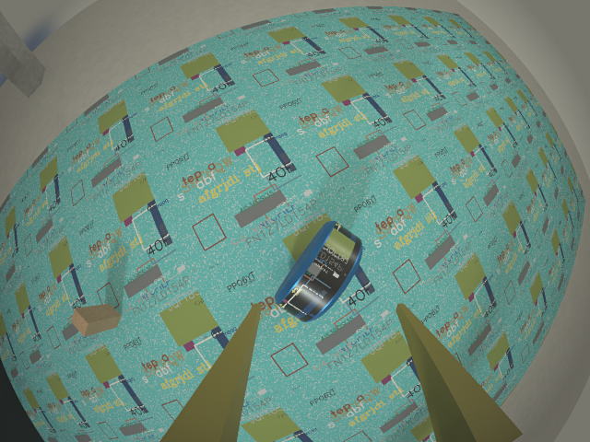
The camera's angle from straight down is 13 deg.
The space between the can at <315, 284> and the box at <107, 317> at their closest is 7.3 in.
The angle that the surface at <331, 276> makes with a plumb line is 87 deg.
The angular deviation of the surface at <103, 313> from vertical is 0 deg.
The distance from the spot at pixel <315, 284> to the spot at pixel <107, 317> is 8.9 in.
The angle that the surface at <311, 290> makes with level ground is 24 deg.
